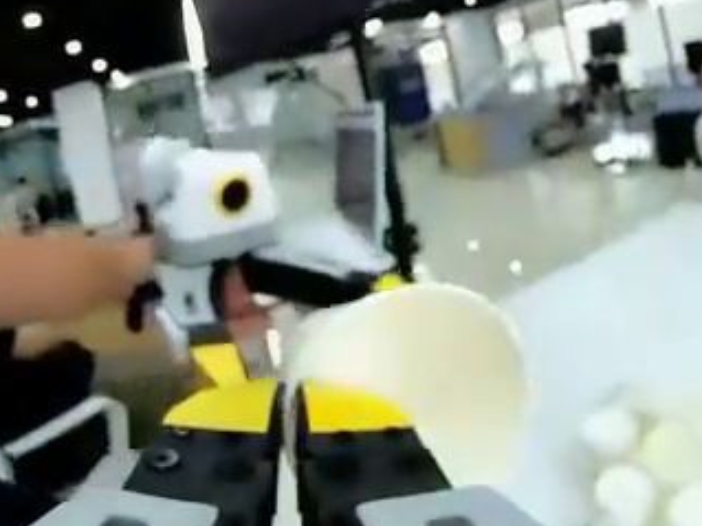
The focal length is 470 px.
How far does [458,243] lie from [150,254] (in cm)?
346.3

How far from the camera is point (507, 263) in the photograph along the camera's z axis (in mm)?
3080

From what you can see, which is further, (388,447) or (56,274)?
(56,274)

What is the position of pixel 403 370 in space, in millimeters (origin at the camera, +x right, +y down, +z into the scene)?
(14, 28, 118)

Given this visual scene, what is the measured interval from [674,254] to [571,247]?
237.1cm

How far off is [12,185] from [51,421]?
550.6 cm

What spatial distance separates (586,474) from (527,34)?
559.2 cm

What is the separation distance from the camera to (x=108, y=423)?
83.8cm

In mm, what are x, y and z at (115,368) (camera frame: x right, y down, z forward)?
(-547, 275, 1003)

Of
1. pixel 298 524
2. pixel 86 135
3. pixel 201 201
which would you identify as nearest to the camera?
pixel 201 201

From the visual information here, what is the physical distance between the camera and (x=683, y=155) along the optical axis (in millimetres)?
3478

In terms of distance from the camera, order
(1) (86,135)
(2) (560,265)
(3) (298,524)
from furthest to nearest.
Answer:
(1) (86,135)
(2) (560,265)
(3) (298,524)

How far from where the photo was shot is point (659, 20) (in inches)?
150.66

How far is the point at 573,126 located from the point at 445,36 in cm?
192.0

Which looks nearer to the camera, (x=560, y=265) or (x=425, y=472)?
(x=425, y=472)

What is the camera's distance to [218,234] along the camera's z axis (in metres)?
0.277

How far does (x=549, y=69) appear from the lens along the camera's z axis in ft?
15.838

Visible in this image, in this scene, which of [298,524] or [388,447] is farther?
[298,524]

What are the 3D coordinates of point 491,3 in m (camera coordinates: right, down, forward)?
(1.837, -3.047, 4.895)

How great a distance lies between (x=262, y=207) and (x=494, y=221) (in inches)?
150.31

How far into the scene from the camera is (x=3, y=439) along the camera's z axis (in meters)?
0.692

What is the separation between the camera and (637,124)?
13.465ft

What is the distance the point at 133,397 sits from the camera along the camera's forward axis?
94.4cm
